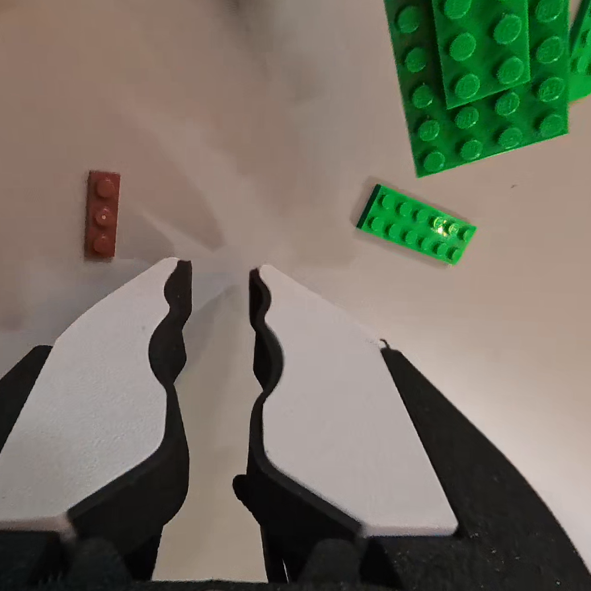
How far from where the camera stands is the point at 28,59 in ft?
0.341

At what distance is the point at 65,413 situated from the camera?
0.072 meters

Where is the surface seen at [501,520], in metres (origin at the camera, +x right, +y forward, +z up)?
(0.027, 0.069, -0.031)

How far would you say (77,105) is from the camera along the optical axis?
0.112 m

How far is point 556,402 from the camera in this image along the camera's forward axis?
26.6cm

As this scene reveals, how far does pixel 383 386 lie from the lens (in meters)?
0.088

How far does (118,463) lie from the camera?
6.6cm

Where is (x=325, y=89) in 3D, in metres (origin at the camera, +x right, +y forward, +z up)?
(0.007, 0.142, 0.061)

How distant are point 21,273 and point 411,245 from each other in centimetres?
13.1

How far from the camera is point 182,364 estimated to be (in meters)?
0.151

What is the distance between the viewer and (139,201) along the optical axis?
129mm

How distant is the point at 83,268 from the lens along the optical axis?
0.129 m

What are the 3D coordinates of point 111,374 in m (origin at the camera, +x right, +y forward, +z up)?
(-0.035, 0.081, -0.015)
